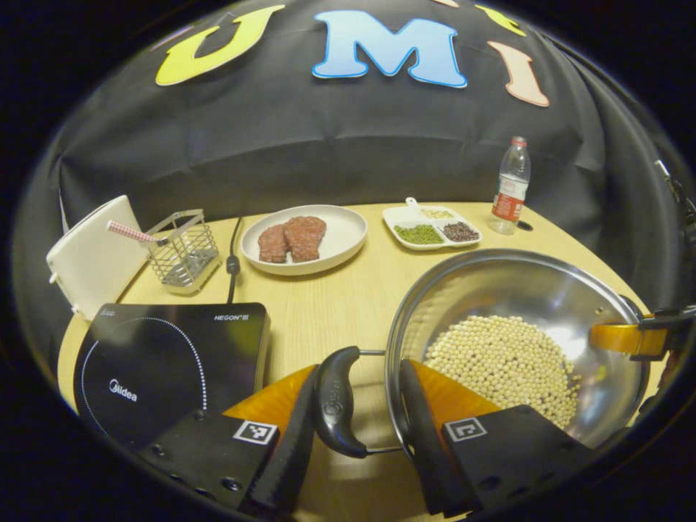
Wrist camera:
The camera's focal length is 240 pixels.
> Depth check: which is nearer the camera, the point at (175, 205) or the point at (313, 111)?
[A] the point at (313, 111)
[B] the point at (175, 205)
[A]
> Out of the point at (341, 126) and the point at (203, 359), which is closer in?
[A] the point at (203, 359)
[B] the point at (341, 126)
[A]
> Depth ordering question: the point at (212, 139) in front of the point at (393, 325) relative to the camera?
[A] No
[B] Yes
[A]
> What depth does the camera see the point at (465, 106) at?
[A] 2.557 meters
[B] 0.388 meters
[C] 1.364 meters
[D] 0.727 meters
[B]
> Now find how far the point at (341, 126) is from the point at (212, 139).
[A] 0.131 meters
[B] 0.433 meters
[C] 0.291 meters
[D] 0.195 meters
[C]
